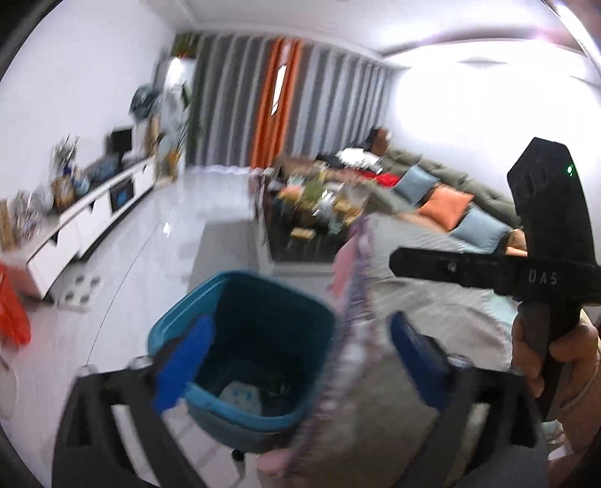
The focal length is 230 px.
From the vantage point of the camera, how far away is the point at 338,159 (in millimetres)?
2665

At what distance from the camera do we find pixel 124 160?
5.755 feet

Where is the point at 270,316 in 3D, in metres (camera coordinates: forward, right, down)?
(0.344, -0.048, 0.102)

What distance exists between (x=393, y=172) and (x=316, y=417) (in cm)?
277.2

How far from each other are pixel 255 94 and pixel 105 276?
296.7cm

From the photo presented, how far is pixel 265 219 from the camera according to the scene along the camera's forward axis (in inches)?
42.96

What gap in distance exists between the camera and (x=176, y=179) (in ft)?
8.380

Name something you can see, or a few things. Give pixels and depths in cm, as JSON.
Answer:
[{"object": "teal trash bin", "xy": [244, 349], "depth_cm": 36.7}, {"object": "cluttered dark coffee table", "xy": [316, 210], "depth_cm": 109.6}]

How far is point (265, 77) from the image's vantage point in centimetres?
259.4

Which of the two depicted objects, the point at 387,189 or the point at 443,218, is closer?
the point at 443,218

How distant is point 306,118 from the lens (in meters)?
3.058

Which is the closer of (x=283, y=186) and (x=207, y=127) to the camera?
(x=283, y=186)

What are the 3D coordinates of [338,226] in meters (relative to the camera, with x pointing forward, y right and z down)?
(1.060, 0.168, -0.107)

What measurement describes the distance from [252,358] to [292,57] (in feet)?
11.892

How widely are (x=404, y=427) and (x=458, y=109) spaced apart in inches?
116.09

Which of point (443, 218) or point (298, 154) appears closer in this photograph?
point (443, 218)

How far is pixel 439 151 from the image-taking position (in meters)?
2.186

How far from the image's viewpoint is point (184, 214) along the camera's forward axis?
182.4cm
